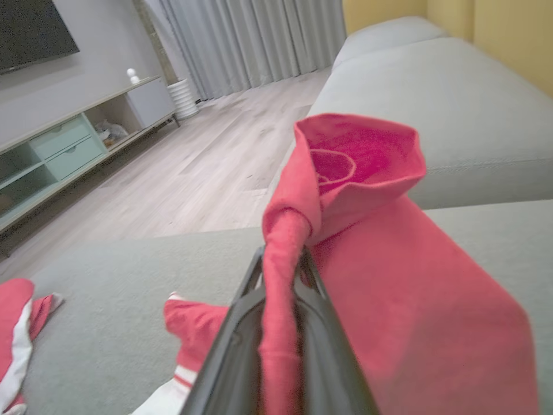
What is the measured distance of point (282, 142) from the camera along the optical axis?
1.730 metres

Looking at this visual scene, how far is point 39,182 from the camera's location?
1.909m

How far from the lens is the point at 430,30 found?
143.7 centimetres

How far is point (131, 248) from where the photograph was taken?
1.519 ft

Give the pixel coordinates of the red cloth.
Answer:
(371, 260)

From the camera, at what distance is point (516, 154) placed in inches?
16.88

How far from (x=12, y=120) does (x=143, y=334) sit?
242.9 cm

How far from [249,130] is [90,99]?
143.2 cm

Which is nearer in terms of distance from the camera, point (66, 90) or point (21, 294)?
point (21, 294)

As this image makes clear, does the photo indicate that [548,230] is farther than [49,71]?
No

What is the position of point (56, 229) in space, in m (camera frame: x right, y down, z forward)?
(-1.322, 0.129, 1.691)

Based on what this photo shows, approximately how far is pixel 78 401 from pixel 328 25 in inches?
138.20

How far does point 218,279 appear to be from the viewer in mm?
320

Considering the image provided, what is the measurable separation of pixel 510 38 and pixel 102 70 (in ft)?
9.508

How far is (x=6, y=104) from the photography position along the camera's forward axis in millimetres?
1894

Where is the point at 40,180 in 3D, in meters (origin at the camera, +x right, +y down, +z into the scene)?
(-1.575, -0.179, 1.899)

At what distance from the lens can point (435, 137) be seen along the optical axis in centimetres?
50.0

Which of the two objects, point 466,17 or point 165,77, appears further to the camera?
point 165,77
